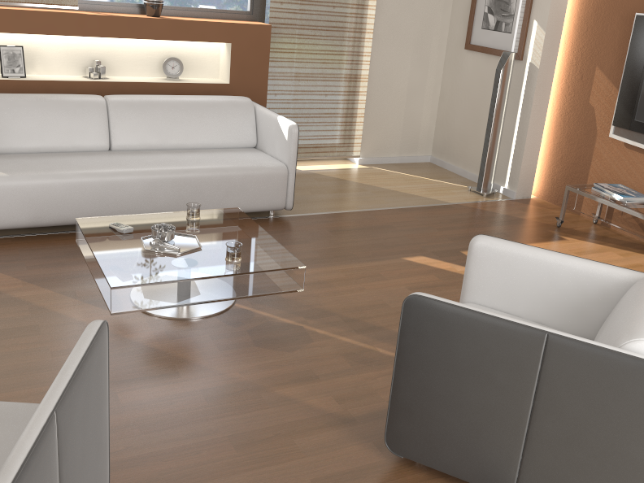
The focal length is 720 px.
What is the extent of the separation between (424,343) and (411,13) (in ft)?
15.2

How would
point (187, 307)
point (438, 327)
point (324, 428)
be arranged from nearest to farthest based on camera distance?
1. point (438, 327)
2. point (324, 428)
3. point (187, 307)

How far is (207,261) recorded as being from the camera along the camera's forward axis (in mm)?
3353

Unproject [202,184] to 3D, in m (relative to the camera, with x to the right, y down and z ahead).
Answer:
(-0.76, -0.36, 4.59)

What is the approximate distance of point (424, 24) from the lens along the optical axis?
6.41m

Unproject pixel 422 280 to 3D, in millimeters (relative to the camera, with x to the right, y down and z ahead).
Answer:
(576, 226, 4142)

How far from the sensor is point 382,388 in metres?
3.02

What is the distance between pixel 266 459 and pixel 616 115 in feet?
12.8

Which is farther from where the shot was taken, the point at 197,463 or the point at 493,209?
the point at 493,209

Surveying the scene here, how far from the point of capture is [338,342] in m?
3.36

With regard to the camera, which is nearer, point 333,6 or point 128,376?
point 128,376

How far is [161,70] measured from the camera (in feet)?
18.5

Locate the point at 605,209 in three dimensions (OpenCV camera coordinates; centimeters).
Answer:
(207, -23, 524)

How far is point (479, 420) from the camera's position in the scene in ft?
7.63

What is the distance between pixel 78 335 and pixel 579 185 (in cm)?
362

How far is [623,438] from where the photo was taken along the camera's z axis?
2.11 metres

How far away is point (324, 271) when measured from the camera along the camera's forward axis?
4.14 m

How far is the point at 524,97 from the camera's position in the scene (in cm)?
577

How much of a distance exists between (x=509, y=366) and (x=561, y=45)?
419 cm

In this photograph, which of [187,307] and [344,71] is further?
[344,71]

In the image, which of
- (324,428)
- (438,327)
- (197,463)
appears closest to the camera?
(438,327)

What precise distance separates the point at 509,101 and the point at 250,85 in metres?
2.13

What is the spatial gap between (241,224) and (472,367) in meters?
1.90
